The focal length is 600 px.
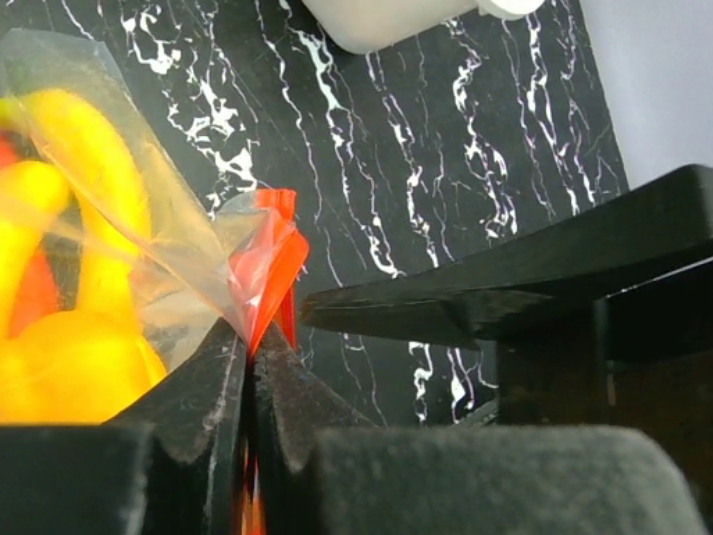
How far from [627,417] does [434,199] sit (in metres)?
0.35

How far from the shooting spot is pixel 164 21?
36.9cm

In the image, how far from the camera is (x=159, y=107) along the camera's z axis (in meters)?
0.36

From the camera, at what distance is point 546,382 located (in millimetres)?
207

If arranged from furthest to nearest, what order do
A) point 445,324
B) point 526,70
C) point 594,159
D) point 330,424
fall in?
1. point 594,159
2. point 526,70
3. point 445,324
4. point 330,424

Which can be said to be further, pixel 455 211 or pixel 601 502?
pixel 455 211

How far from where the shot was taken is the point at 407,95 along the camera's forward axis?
0.51 metres

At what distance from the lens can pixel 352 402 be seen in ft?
1.44

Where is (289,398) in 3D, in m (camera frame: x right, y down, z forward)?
(-0.010, 0.020, 0.092)

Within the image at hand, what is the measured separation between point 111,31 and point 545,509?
1.255 feet

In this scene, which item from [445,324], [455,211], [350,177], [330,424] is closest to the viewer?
[330,424]

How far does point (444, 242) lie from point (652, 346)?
335mm

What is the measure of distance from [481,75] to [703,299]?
0.44 meters

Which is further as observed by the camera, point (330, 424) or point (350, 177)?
point (350, 177)

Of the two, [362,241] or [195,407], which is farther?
[362,241]

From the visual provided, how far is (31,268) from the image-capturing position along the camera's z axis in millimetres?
222

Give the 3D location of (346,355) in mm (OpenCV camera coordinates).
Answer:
(-8, 63, 440)

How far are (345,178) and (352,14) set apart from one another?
0.379ft

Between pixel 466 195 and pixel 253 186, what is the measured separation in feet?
0.71

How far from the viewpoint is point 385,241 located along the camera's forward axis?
0.48 m

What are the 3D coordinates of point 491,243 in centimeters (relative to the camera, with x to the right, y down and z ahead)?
(11.7, -2.1, 55.9)

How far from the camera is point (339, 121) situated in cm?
45.6

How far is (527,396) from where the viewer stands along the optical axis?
213 millimetres
